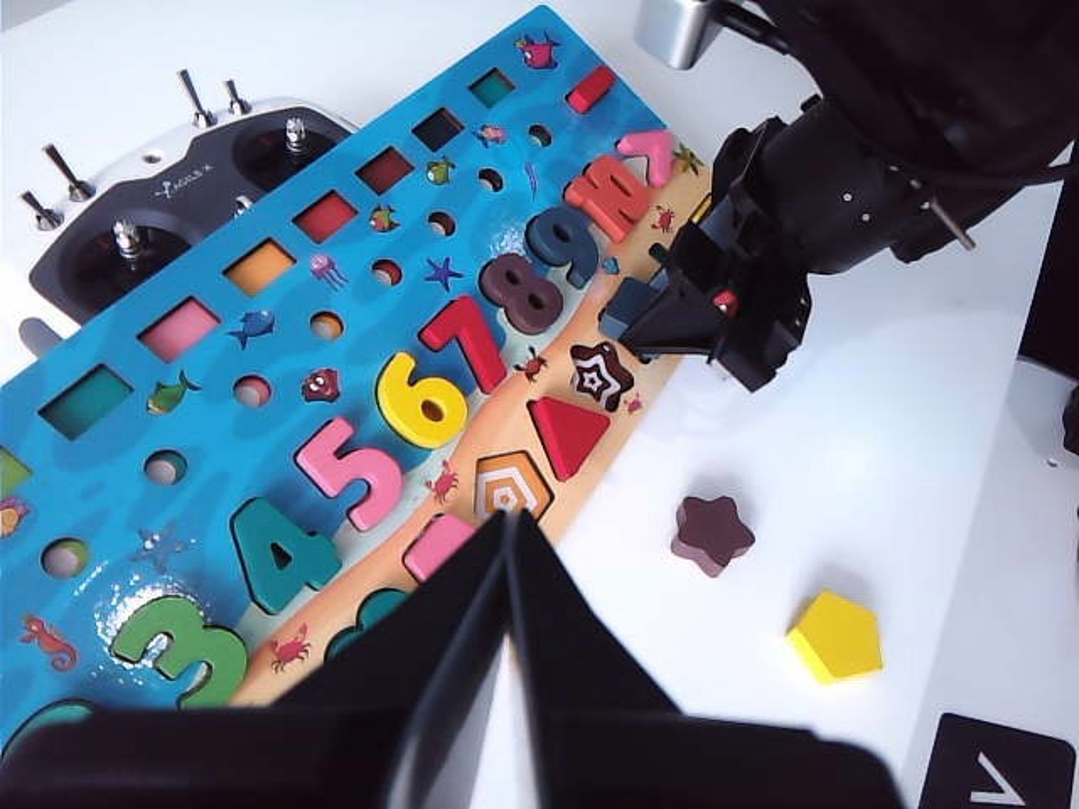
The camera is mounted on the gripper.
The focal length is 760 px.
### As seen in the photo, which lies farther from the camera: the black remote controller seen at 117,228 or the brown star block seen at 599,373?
the brown star block

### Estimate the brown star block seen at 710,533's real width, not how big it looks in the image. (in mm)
32 mm

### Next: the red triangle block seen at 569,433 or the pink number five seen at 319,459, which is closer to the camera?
the pink number five

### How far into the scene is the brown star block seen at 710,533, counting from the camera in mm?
311 mm

